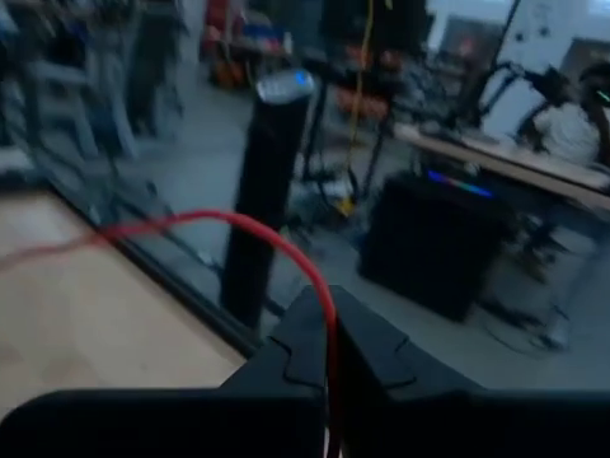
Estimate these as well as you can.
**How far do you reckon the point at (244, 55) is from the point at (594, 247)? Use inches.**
About 177.0 inches

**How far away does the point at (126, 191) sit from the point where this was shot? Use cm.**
About 236.3 centimetres

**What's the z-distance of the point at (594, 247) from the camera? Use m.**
About 2.410 metres

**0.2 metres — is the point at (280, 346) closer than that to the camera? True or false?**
True

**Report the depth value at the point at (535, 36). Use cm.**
About 398.5 centimetres

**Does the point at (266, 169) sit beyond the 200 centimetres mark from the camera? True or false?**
False

